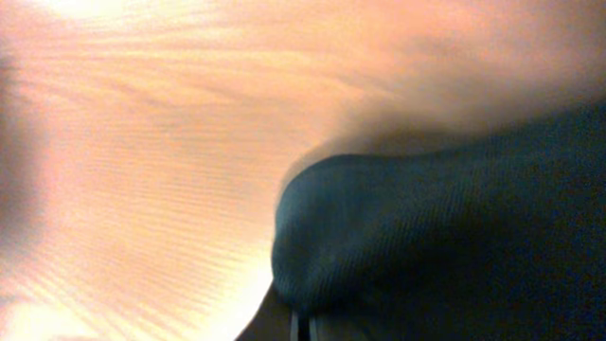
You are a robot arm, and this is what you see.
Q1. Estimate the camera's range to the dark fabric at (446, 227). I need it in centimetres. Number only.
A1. 12.5

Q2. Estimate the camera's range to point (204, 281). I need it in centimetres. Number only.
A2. 18.6

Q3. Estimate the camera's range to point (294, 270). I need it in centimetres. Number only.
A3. 8.5

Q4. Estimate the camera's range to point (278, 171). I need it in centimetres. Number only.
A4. 17.0

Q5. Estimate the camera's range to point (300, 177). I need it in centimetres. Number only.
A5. 16.2

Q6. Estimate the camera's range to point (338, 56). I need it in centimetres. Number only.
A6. 16.2

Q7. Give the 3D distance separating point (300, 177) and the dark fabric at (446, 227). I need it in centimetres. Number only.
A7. 7.3

